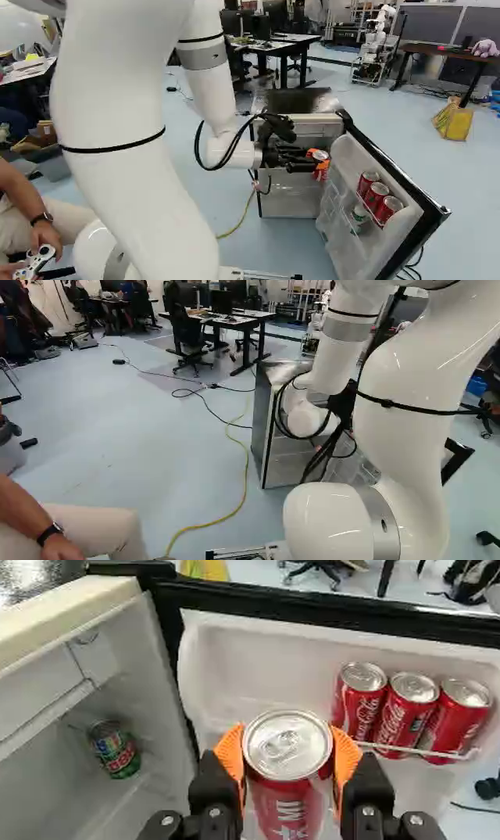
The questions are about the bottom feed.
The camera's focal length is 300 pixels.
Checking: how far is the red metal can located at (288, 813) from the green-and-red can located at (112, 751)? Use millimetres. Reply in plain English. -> Straight-line distance, the red metal can located at (288, 813) to the green-and-red can located at (112, 751): 460 millimetres.
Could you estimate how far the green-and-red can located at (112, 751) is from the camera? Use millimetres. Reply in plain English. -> From the viewpoint of this photo, the green-and-red can located at (112, 751) is 525 millimetres away.
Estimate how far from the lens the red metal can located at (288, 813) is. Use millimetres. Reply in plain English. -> Along the camera's viewing axis, the red metal can located at (288, 813) is 189 millimetres out.
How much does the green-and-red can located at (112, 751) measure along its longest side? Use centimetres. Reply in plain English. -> The actual length of the green-and-red can located at (112, 751) is close to 11.6 centimetres.
